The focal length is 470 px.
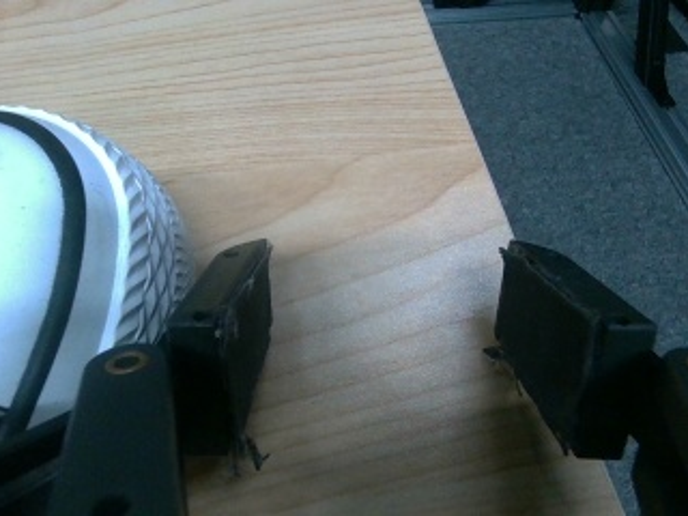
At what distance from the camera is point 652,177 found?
0.932 metres

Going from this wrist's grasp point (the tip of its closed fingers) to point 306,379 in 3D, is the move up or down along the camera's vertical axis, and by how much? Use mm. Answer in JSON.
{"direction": "down", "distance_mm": 21}

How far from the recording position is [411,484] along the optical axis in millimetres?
93

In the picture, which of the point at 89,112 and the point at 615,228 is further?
the point at 615,228

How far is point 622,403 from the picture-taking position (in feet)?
0.219

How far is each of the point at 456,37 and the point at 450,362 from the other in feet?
3.973

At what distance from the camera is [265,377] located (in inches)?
4.09

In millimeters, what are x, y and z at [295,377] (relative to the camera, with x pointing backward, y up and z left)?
(-104, -27, 11)

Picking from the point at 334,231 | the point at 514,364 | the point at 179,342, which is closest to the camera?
the point at 179,342

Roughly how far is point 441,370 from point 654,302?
866mm

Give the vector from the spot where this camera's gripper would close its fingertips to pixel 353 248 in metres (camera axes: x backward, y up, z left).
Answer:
(-0.008, 0.009, 0.005)

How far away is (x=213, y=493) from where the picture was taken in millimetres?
92

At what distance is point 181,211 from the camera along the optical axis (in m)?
0.126

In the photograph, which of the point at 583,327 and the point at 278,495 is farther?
the point at 278,495

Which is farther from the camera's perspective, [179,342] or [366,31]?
[366,31]

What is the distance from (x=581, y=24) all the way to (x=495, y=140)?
48.9 cm

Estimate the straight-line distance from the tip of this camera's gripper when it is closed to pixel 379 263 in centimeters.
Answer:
0.8

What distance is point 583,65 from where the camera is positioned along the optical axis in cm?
109.9

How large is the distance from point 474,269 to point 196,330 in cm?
7.5

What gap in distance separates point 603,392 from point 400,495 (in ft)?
0.151

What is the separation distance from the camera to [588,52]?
112.3 cm

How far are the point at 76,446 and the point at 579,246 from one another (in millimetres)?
924

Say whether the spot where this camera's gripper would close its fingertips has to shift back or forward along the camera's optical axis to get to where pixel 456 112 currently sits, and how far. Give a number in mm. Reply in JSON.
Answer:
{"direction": "forward", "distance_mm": 32}

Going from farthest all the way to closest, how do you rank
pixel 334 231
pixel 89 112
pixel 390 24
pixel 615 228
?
pixel 615 228 → pixel 390 24 → pixel 89 112 → pixel 334 231

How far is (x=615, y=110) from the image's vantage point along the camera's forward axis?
40.30 inches

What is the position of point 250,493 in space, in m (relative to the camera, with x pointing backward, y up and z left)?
(-0.092, -0.047, 0.019)

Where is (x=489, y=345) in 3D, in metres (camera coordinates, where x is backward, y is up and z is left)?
(-0.108, -0.020, -0.033)
